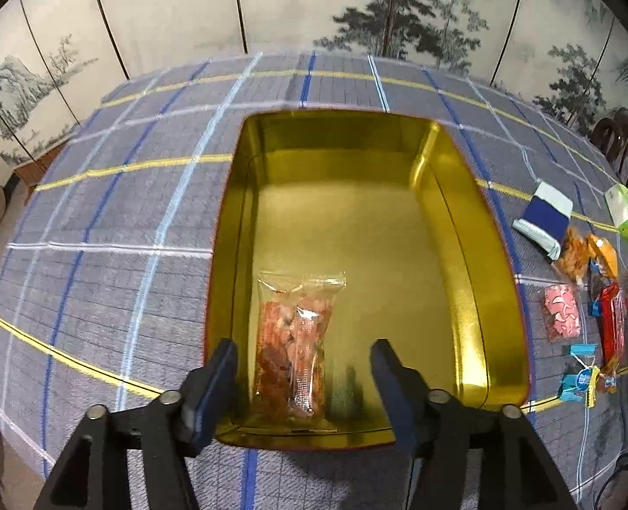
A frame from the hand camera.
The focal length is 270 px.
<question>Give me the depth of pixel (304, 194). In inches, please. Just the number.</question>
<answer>8.7</answer>
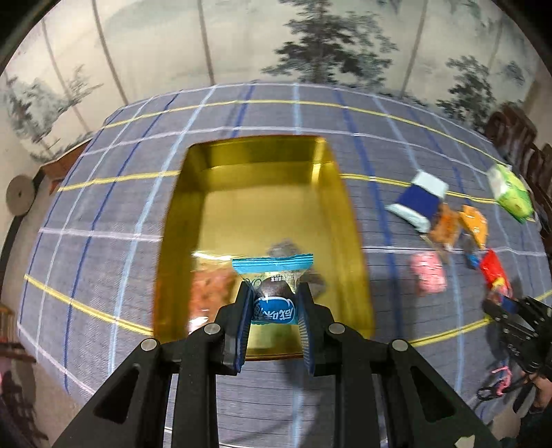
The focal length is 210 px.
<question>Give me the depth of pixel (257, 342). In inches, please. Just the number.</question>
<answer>6.9</answer>
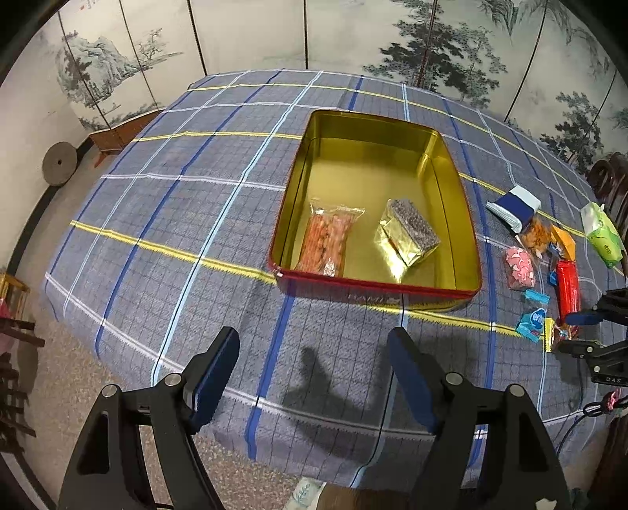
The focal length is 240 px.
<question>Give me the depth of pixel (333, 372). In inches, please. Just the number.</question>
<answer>7.2</answer>
